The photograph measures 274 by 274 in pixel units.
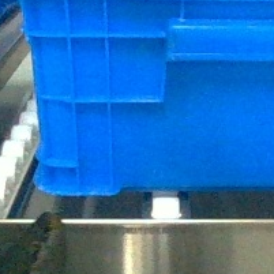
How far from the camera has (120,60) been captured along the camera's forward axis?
1.282 feet

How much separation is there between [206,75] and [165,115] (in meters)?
0.044

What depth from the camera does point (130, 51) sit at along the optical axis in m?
0.387

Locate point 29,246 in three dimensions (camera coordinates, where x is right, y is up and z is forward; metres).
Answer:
(-0.018, -0.018, 0.092)

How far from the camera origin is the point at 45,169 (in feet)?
1.437

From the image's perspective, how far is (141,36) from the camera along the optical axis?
1.241 ft

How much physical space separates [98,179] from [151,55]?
11.3 centimetres

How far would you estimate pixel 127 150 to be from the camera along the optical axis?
0.427 m

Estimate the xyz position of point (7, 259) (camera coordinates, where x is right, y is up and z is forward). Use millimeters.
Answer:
(-21, -20, 89)

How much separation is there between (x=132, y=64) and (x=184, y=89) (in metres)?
0.042

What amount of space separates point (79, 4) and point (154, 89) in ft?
0.266

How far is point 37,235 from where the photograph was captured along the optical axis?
9.4cm

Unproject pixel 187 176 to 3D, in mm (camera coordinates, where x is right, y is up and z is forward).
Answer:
(41, -31, 437)

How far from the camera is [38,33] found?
38.4 centimetres

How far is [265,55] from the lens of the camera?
0.373m

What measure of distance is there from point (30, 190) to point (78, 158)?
0.340 feet

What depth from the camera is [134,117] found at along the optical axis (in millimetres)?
413
